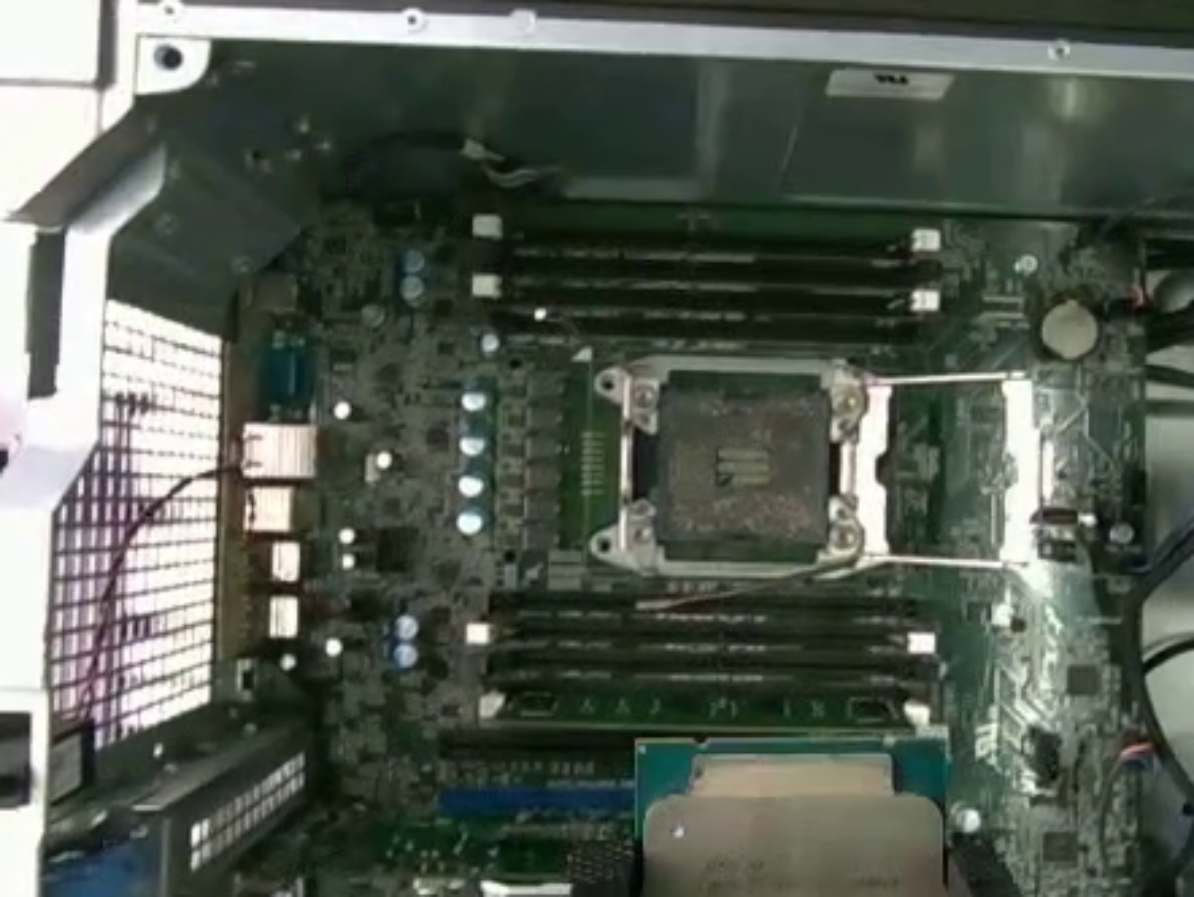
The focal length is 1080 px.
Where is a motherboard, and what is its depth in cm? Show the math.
Location: (668, 471)
Edge pixels: (249, 600), (1089, 574)
Apparent size = √((1089 - 249)² + (600 - 574)²) = 840 px
True size ≈ 28.5 cm
Distance = focal length × true size / apparent size = 1080 × 28.5 / 840 = 36.6 cm
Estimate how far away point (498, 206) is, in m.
0.363
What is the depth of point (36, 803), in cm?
21.3
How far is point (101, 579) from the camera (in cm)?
26.0
